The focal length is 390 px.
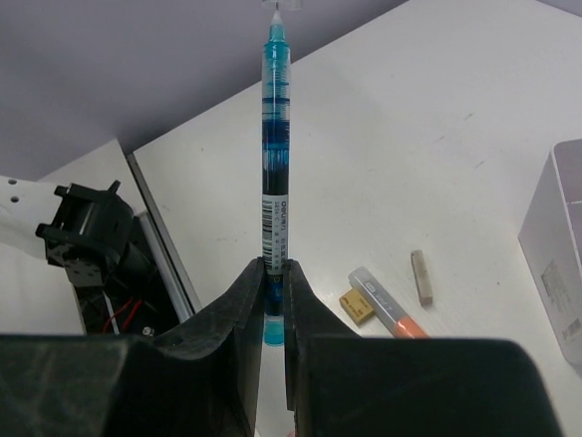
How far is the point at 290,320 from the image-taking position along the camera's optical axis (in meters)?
0.088

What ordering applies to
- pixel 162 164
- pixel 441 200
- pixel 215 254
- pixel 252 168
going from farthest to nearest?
pixel 162 164
pixel 252 168
pixel 215 254
pixel 441 200

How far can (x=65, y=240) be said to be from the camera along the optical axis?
361mm

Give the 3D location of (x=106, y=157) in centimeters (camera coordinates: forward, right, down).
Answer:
(65.4, -31.1, -10.3)

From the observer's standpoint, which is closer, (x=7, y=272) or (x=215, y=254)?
(x=215, y=254)

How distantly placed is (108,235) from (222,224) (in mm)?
163

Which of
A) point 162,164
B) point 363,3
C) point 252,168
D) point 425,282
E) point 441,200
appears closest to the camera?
point 425,282

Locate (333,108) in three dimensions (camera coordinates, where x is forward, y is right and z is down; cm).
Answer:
(60.5, 6.5, -17.0)

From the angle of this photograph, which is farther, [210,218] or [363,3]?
[363,3]

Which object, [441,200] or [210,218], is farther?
[210,218]

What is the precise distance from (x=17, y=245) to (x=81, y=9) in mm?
347

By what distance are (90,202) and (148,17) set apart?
340mm

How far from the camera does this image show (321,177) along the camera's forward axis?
1.742 feet

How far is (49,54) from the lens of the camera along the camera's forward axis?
546mm

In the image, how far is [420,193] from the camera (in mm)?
481

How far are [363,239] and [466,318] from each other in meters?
0.139

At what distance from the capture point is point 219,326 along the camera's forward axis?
8.4cm

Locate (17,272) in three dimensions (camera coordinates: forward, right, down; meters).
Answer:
(0.561, -0.398, 0.079)

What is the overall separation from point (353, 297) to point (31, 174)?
0.577 m

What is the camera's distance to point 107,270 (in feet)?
1.315

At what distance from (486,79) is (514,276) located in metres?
0.316

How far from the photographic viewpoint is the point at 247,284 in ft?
0.379

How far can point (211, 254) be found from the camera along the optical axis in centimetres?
50.0
